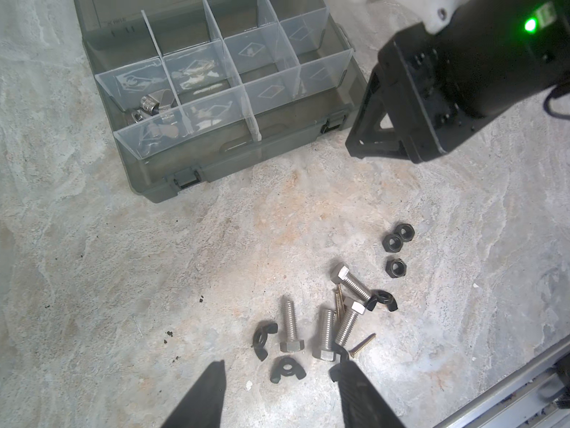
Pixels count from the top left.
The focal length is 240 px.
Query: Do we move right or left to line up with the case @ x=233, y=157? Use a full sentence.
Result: To line up with the case @ x=233, y=157, the gripper must shift left.
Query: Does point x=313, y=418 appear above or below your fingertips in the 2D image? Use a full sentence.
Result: Point x=313, y=418 appears below the fingertips in the 2D image.
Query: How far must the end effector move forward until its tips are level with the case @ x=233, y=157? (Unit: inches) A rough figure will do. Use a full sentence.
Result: The axial distance from the jaws to the case @ x=233, y=157 is 9 inches.
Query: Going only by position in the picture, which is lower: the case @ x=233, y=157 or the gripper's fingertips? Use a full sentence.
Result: The gripper's fingertips are lower in the picture.
